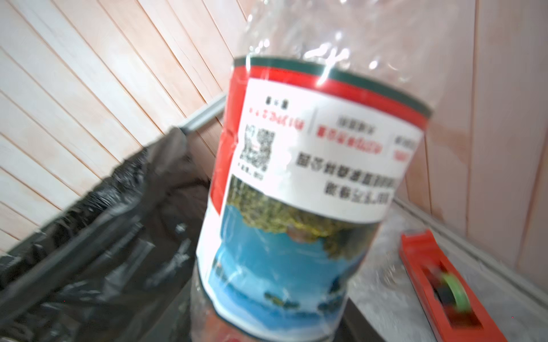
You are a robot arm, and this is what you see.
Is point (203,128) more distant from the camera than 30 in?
no
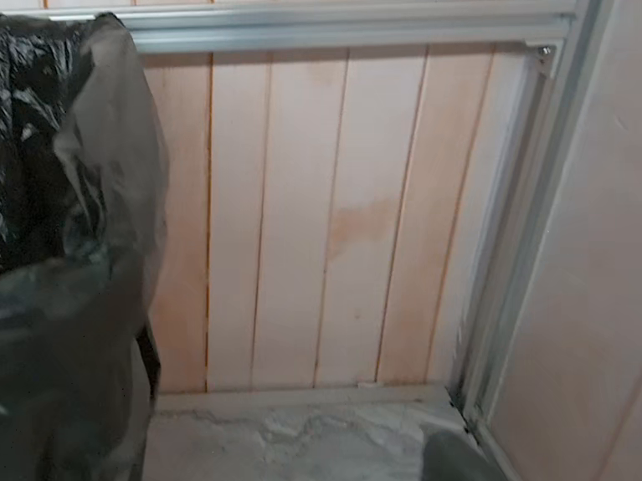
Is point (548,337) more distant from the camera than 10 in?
yes
